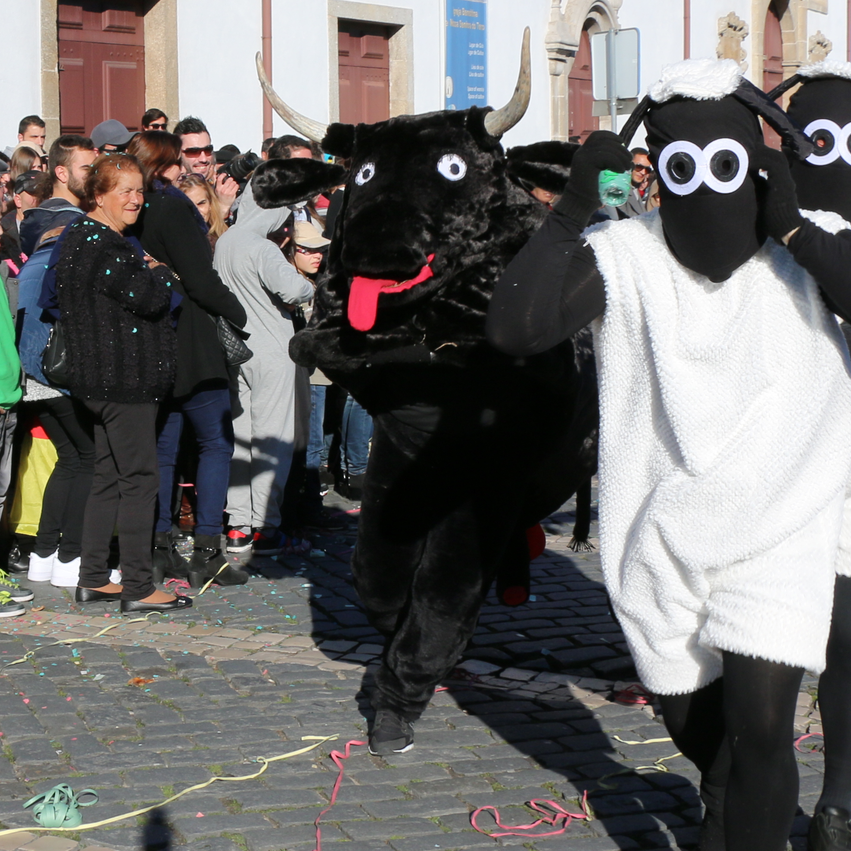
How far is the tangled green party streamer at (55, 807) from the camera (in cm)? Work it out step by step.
Edge pixels: (24, 802), (96, 802)
Real size ≈ 18.9 cm
Apparent size = 96 - 24 = 72 px
Focal length ≈ 1850 px
Depth = focal length × real size / apparent size = 1850 × 18.9 / 72 = 485.6 cm
